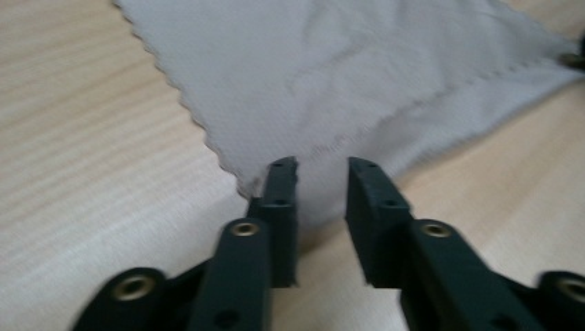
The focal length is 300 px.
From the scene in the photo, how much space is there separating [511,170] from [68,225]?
20.5 cm

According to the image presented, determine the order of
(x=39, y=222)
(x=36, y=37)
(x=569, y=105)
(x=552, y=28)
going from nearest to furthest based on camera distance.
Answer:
1. (x=39, y=222)
2. (x=36, y=37)
3. (x=569, y=105)
4. (x=552, y=28)

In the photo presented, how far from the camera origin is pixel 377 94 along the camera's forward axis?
168mm

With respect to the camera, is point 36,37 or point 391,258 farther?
point 36,37

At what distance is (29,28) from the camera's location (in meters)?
0.155

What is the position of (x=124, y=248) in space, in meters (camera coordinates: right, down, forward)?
(-0.063, 0.031, 0.112)

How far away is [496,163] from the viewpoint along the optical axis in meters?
0.157

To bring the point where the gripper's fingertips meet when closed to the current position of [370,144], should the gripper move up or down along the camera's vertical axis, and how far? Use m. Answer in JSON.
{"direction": "up", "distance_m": 0.018}

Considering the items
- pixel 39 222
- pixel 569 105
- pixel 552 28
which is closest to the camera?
pixel 39 222

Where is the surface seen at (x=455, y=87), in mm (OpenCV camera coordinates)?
(99, -47, 180)

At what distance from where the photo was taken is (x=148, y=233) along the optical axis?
11.6 cm

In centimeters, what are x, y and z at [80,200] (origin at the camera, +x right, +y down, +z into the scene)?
(-8.4, 1.4, 11.8)

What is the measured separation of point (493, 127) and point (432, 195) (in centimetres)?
6.5

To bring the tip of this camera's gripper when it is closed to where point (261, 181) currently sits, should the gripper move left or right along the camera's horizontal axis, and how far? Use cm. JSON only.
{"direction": "left", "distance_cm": 2.3}

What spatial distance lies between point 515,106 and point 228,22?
0.180 meters

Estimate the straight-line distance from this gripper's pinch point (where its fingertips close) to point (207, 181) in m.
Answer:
0.049

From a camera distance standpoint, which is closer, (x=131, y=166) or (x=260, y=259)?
(x=260, y=259)

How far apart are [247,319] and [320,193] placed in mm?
89

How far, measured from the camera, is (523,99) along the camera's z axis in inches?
7.22

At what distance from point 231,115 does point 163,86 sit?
0.124 feet

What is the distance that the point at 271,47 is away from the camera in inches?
6.85

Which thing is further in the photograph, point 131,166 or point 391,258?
point 131,166

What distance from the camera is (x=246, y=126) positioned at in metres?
0.146

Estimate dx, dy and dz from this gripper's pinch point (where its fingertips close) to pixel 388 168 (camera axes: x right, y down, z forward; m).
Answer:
(0.037, -0.006, 0.032)

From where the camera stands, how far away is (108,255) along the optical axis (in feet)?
0.361

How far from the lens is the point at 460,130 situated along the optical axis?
0.538 ft

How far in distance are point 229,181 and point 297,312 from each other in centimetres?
5.9
